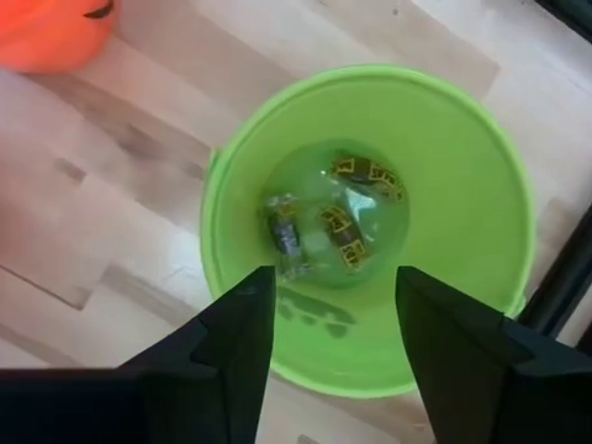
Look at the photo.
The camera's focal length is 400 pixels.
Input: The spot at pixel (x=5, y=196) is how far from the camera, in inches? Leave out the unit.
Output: 10.9
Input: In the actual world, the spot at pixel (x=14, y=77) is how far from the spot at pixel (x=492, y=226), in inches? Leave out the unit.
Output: 12.2
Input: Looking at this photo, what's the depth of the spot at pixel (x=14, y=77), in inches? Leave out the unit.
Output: 10.6
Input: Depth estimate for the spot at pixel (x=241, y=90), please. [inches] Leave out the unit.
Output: 10.9
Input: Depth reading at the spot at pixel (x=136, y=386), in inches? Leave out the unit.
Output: 1.3
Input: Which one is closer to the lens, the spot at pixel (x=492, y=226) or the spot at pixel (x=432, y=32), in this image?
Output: spot at pixel (x=492, y=226)
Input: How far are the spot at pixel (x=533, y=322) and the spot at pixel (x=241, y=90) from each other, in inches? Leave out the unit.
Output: 10.7
